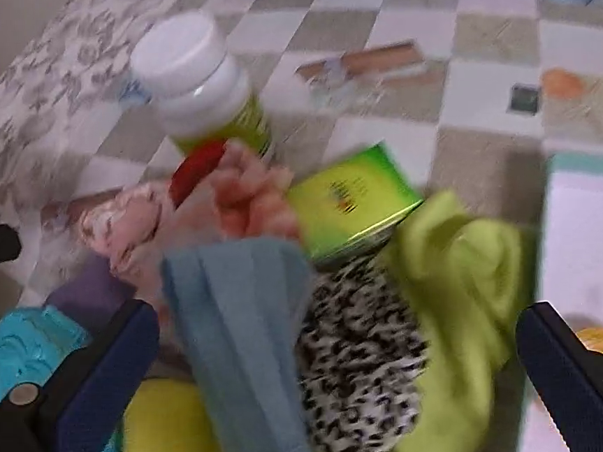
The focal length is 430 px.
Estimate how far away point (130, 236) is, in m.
0.229
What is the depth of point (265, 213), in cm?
19.9
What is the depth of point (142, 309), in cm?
9.5
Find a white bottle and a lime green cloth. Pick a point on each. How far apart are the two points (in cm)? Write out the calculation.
White bottle: pixel (203, 98), depth ≈ 21.1 cm
Lime green cloth: pixel (463, 269), depth ≈ 17.6 cm
Difference across the image ≈ 14.6 cm
Depth difference = 21.1 - 17.6 = 3.5 cm
Distance = sqrt(difference across the image^2 + depth difference^2) = sqrt(14.6^2 + 3.5^2) = 15.0 cm
